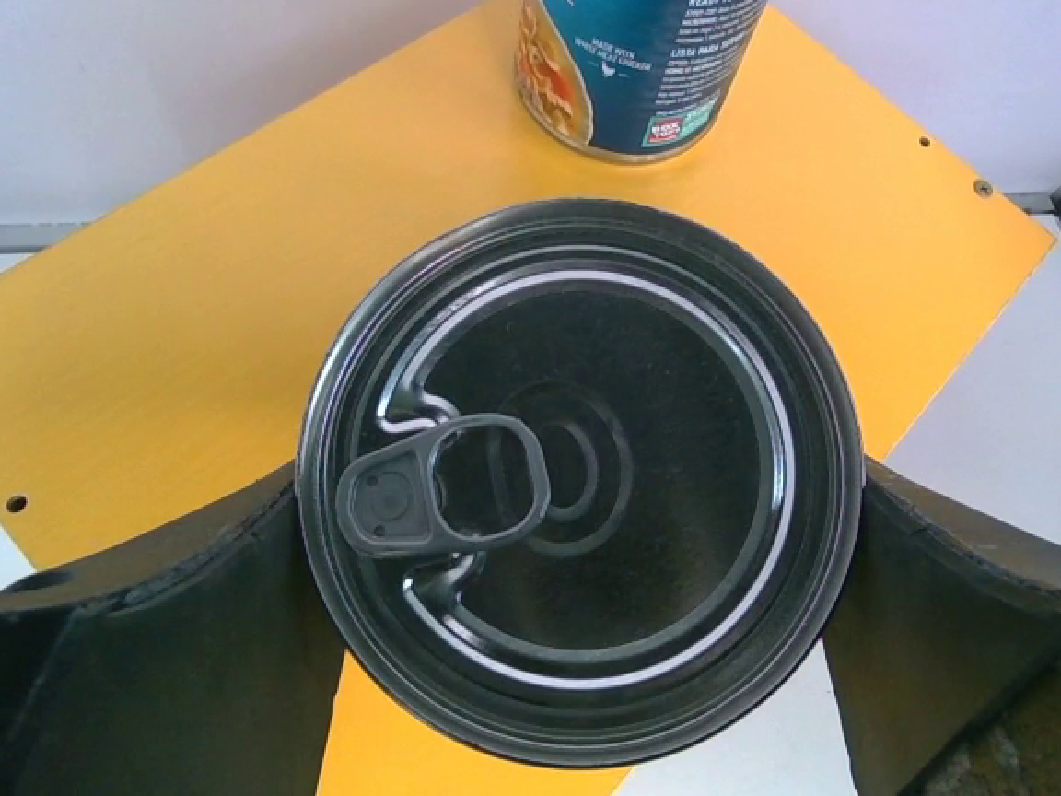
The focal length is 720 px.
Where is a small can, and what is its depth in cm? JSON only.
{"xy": [645, 2], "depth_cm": 20.7}
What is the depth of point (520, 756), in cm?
9.8
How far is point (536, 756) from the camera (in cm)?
9.8
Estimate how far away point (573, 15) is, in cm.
22.2
